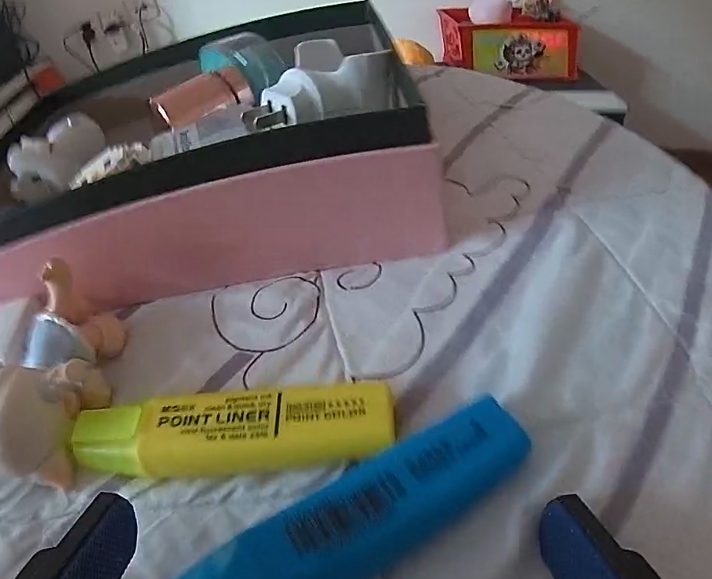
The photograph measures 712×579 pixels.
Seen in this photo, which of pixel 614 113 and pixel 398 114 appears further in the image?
pixel 614 113

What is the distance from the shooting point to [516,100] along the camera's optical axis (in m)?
0.277

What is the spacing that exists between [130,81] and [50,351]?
0.281 m

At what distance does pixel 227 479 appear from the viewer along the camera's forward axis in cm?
12.7

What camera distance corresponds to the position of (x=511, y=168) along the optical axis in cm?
21.8

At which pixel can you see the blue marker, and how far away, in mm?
(343, 527), 100 mm

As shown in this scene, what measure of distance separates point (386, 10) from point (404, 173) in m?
1.250

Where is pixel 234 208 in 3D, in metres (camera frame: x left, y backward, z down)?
(0.042, -0.166, -0.029)

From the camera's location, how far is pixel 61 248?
0.554 ft

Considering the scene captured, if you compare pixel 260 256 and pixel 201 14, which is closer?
pixel 260 256

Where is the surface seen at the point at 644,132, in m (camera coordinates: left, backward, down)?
(-1.006, -1.425, -0.590)

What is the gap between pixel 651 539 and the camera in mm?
93

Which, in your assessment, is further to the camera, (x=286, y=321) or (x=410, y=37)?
(x=410, y=37)

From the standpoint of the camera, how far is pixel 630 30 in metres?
1.181

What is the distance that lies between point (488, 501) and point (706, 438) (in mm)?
70

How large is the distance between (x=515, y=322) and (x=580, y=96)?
3.664 feet

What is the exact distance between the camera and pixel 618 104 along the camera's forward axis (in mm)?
998

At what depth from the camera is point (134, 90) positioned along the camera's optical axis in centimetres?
34.3
